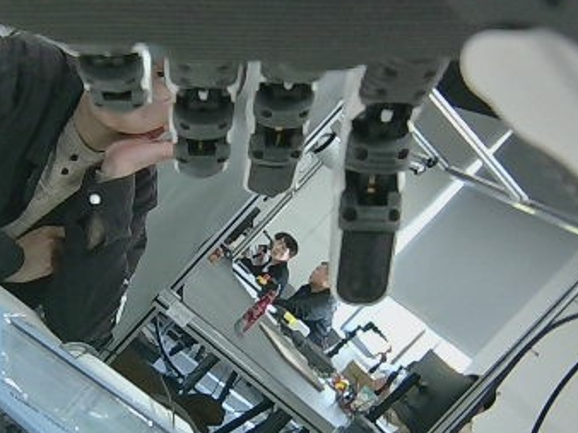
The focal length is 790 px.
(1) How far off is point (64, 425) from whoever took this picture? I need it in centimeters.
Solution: 64.1
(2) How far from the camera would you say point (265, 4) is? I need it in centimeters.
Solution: 9.0
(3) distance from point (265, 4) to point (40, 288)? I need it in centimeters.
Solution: 112.2
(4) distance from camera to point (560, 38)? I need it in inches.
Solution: 3.2
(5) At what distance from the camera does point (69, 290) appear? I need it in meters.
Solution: 1.124
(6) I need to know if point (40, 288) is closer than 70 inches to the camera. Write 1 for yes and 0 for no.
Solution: 1
